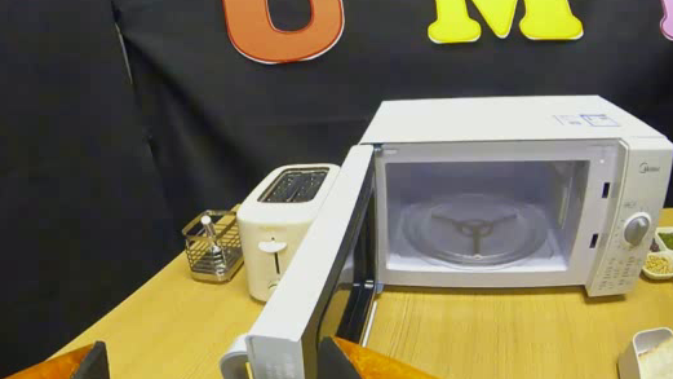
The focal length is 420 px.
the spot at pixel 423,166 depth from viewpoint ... 52.5 cm
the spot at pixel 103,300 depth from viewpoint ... 86.1 cm
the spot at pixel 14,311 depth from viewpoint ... 66.5 cm
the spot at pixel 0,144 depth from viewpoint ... 61.1 cm
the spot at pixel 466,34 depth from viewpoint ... 79.3 cm
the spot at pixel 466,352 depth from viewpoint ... 45.3 cm
